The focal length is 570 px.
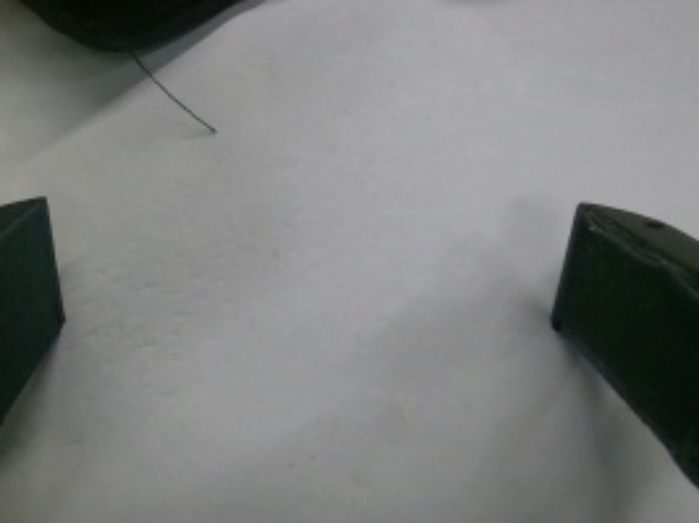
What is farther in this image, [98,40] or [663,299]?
[98,40]

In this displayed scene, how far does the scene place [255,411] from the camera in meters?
0.092

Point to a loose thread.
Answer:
[176, 98]

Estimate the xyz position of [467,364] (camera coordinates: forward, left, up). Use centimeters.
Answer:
(10.0, -1.9, -1.7)

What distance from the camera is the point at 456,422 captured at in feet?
0.316

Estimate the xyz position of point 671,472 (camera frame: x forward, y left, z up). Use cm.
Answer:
(9.9, -5.1, -3.3)

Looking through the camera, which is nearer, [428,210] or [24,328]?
[24,328]

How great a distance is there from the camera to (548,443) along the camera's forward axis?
0.097 metres

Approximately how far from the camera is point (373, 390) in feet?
0.316

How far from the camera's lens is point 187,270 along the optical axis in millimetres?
100

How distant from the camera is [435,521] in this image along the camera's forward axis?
9.0 cm

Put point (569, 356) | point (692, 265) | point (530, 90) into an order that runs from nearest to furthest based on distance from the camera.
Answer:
point (692, 265)
point (569, 356)
point (530, 90)

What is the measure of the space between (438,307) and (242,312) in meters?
0.035

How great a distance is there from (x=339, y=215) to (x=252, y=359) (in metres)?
0.032

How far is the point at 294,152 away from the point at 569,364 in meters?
0.063

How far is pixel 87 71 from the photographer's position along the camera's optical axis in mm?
114

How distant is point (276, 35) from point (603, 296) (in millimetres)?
85

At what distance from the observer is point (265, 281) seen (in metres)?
0.101
